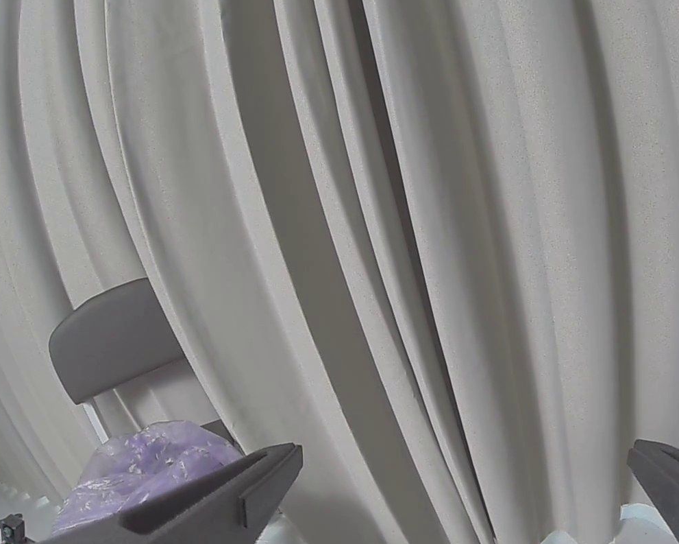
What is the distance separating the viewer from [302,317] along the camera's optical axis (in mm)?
511

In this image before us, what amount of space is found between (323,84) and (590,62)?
34.1cm

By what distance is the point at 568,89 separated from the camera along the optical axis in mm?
330

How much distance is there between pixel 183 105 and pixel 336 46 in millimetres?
290

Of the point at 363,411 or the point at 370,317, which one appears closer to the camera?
the point at 370,317

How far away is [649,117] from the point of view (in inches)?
12.42

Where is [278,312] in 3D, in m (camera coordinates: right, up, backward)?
(-0.106, -0.068, -0.628)

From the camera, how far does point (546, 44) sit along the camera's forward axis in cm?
32.1

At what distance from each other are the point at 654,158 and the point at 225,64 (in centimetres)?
58.1

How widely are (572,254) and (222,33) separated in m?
0.540

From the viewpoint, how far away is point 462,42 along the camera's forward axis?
0.408m

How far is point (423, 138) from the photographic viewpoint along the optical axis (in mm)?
382

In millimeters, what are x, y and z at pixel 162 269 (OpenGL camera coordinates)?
(-282, 3, -569)

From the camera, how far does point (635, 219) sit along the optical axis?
1.223 feet

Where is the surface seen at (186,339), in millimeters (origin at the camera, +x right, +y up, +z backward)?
(-255, -106, -590)

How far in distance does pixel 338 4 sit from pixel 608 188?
0.422 meters

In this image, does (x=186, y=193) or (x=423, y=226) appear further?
(x=186, y=193)

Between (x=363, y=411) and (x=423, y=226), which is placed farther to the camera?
(x=363, y=411)

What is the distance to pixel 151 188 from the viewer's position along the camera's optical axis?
551 mm

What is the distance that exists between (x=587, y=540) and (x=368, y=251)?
0.770 meters

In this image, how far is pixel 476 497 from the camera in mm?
502
